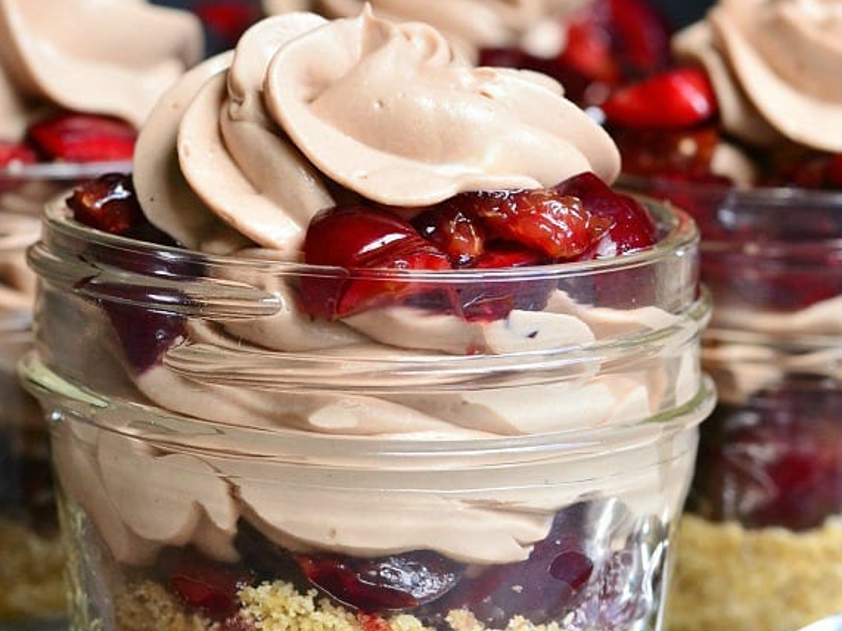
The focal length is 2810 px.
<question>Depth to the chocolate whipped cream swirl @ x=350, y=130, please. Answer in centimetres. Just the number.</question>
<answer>29.0</answer>
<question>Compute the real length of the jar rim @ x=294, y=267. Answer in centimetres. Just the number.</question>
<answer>6.8</answer>
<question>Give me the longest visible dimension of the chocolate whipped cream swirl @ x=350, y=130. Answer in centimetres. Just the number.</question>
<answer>4.6</answer>
